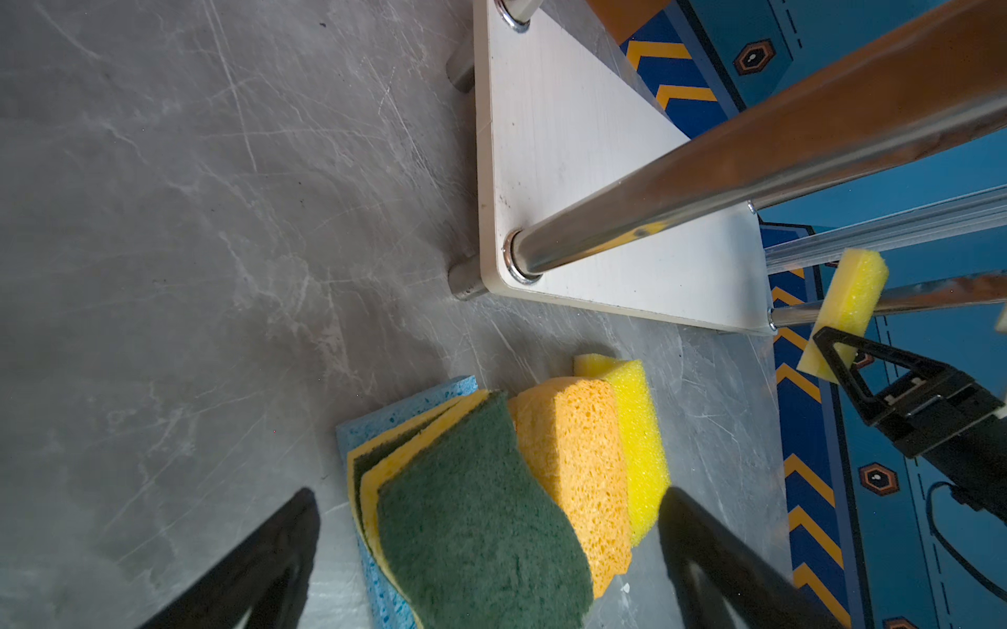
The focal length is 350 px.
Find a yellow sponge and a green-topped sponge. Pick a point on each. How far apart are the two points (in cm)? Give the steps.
Yellow sponge: at (858, 280), depth ≈ 32.0 cm
Green-topped sponge: at (467, 529), depth ≈ 13.5 cm
Offset across the image ≈ 35.9 cm
Depth offset = 32.0 - 13.5 = 18.5 cm
Total distance = √(offset across the image² + depth offset²) = √(35.9² + 18.5²) = 40.4 cm
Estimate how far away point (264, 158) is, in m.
0.19
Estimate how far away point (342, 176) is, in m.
0.21
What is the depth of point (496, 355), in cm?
26.0
